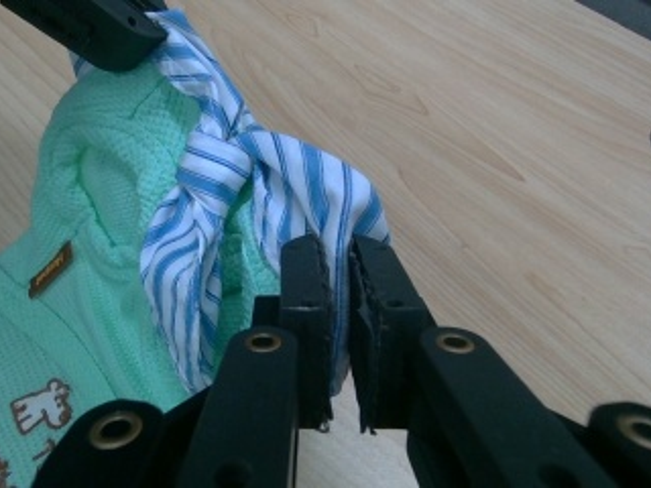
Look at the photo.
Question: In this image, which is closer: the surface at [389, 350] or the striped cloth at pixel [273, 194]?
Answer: The surface at [389, 350] is in front.

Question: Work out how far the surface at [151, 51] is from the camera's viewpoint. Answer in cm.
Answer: Somewhere near 13.2 centimetres.

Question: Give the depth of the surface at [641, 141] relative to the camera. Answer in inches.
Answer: Somewhere near 11.5 inches.

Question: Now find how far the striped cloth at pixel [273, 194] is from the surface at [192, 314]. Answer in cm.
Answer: About 3.2 centimetres, straight-line.

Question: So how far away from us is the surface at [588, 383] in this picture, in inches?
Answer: I'd say 8.4 inches.

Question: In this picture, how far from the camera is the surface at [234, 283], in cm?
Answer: About 10.4 centimetres.

